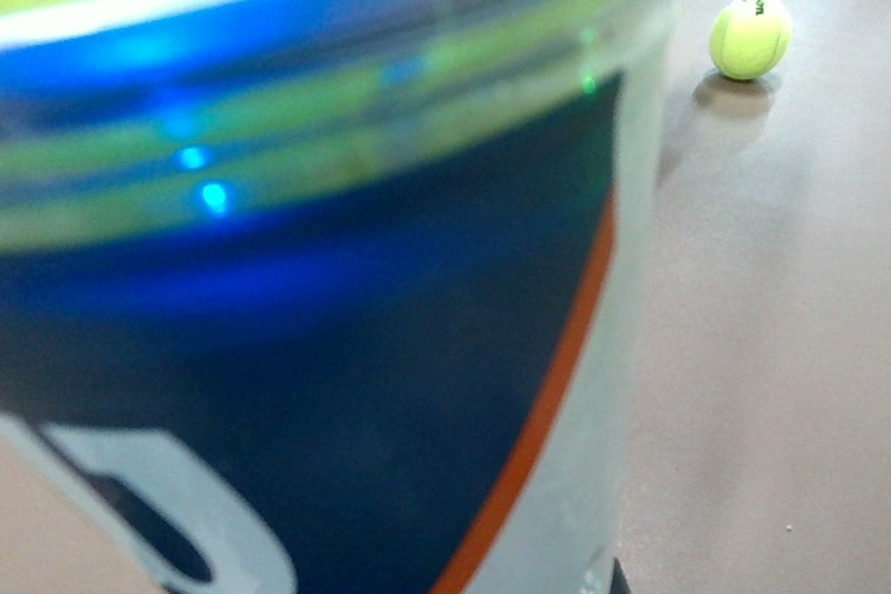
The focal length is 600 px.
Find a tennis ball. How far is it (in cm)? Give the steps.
Pixel: (753, 30)
Edges: (710, 40), (789, 40)
Apparent span = 789 - 710 = 79 px
Real span ≈ 6.5 cm
Depth = focal length * real span / apparent span = 600 * 6.5 / 79 = 49.4 cm
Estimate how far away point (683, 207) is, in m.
0.399
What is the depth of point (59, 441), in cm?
6.4
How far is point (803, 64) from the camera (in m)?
0.569
